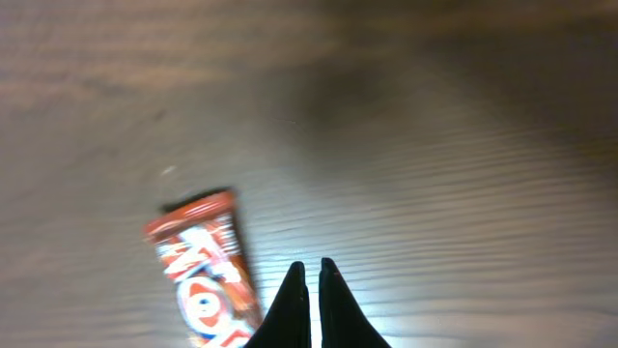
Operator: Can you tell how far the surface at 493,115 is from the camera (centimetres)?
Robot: 18.1 cm.
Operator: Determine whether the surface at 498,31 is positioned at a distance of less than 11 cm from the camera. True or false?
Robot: False.
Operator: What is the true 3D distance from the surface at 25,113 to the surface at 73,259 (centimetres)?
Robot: 9.8 cm.
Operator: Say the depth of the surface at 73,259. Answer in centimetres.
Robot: 20.1 cm.
